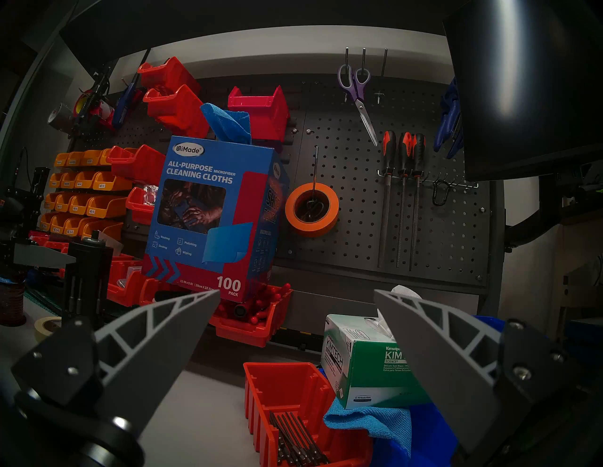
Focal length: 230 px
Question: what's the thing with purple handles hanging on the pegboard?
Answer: a pair of scissors

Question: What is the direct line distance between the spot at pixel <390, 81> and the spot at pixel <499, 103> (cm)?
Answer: The real-world distance between the spot at pixel <390, 81> and the spot at pixel <499, 103> is approximately 34.7 cm.

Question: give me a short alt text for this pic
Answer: a gripper's two jaws reach toward a cluttered workbench with bins, boxes and a pegboard of tools.

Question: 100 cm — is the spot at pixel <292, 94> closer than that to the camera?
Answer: yep

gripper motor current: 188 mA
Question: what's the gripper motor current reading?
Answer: the gripper motor current is 188 mA.

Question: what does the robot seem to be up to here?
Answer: it looks like the open gripper is facing the workbench, maybe about to pick something up, but the exact task isn't clear.

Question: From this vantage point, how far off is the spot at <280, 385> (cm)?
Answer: The scene depth at the spot at <280, 385> is 30.8 cm.

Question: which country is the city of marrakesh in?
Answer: marrakesh is in morocco.

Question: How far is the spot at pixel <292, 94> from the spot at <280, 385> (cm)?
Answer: The spot at pixel <292, 94> and the spot at <280, 385> sit about 64.8 cm from each other.

